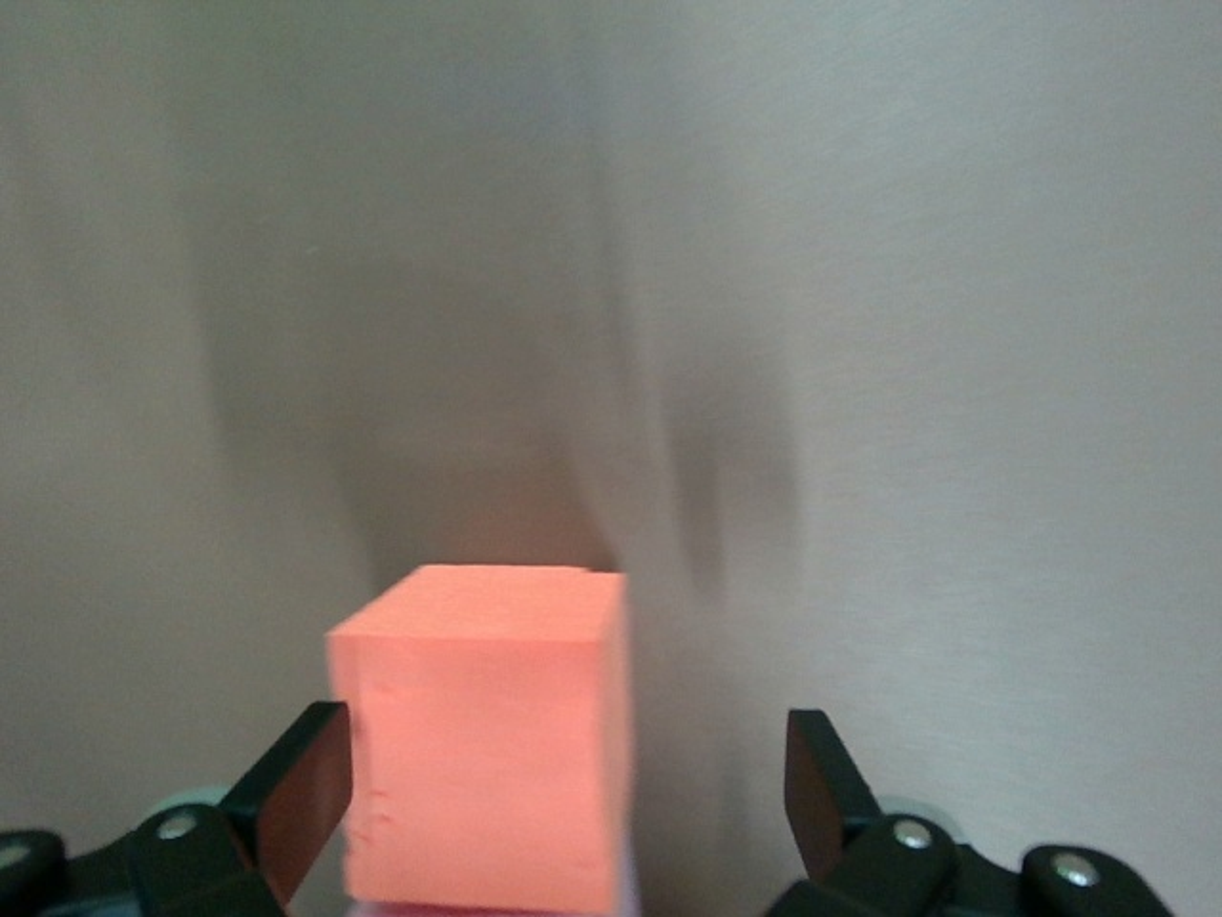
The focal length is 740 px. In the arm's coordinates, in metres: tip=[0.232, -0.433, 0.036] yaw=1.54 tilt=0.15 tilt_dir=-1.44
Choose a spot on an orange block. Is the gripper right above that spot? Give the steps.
Orange block: at (482, 677)
Where the gripper would land: (570, 746)
Gap right in the image: about -0.015 m
Gap up in the image: about 0.022 m
Image right, in the arm's axes = (cos(yaw), sin(yaw)) = (cos(1.54), sin(1.54)) = (0.031, 1.000)
Image up, in the arm's axes = (-sin(yaw), cos(yaw)) = (-1.000, 0.031)
Move = gap right * image right + gap up * image up = -0.015 * (0.031, 1.000) + 0.022 * (-1.000, 0.031) = (-0.022, -0.014) m
New position = tip + move = (0.232, -0.433) + (-0.022, -0.014) = (0.210, -0.447) m
Distance to move = sqrt((-0.022)^2 + (-0.014)^2) = 0.026 m
Lined up (within 0.02 m)? 0.026 >= 0.02, so no
